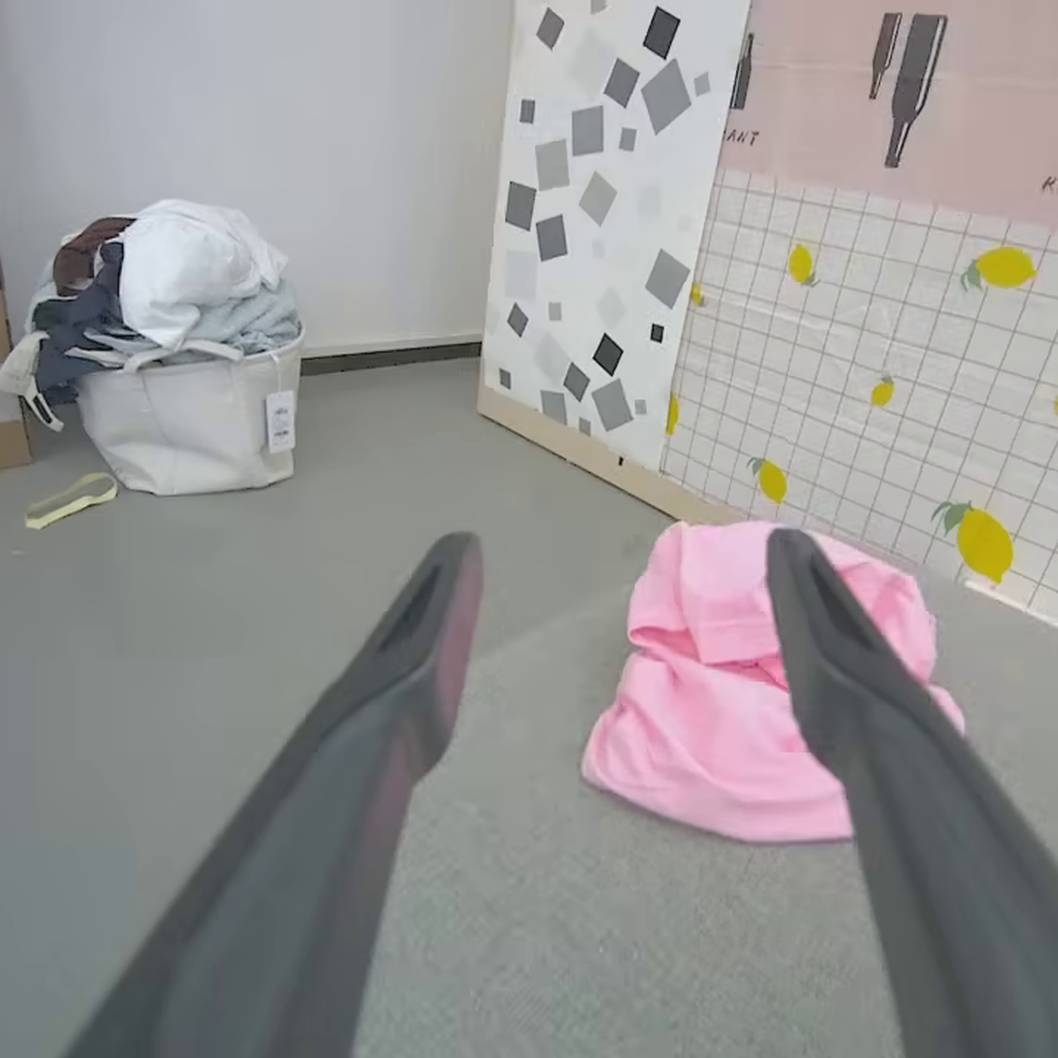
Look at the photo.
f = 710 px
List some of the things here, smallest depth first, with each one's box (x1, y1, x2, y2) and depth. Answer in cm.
1. pink cloth: [582, 523, 964, 842]; 33.1 cm
2. white patterned board: [483, 0, 748, 469]; 125.2 cm
3. white fabric laundry basket: [78, 337, 303, 495]; 125.9 cm
4. yellow strap: [25, 472, 118, 529]; 131.1 cm

